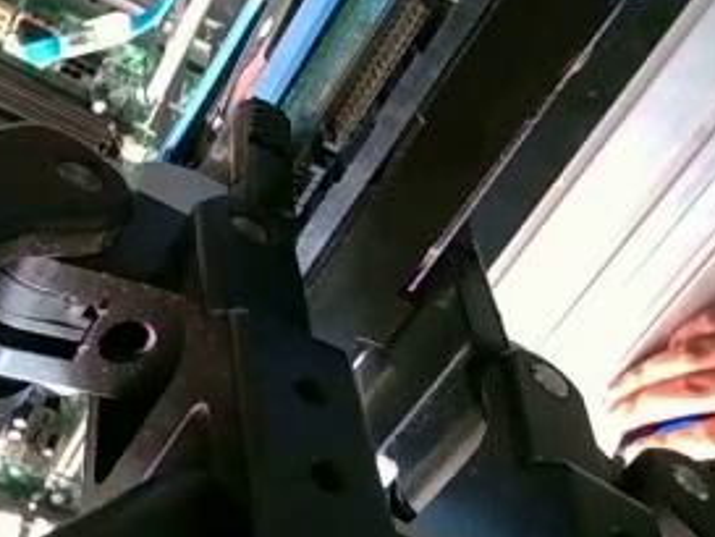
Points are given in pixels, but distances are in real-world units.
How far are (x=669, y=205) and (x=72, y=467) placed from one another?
310mm

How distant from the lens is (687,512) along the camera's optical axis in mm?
118

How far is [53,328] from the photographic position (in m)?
0.11

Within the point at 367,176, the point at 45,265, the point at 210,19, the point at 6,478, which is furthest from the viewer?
the point at 6,478

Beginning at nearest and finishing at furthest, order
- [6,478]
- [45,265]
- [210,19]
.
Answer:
[45,265] < [210,19] < [6,478]

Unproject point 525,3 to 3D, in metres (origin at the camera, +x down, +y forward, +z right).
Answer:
(-0.034, 0.136, 0.021)

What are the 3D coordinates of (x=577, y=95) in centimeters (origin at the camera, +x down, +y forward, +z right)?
(-4.4, 26.8, 5.5)

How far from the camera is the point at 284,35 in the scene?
6.85 inches

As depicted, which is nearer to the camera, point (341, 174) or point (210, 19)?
point (341, 174)

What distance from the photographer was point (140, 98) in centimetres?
41.6

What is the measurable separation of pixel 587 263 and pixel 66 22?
0.859ft

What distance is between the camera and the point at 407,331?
0.485ft

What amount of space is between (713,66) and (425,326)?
1.175 ft

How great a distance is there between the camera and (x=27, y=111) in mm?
412

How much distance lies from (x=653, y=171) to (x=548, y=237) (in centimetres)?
5.4

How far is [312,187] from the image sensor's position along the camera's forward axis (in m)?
0.15

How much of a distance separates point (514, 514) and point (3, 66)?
350 millimetres

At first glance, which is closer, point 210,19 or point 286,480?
point 286,480

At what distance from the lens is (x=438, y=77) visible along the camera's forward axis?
0.14m

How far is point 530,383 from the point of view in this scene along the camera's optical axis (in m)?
0.13

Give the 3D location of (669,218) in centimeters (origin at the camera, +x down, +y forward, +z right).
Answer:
(-2.3, 49.3, 14.3)

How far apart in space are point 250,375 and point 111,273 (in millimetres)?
28

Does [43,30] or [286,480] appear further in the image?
[43,30]
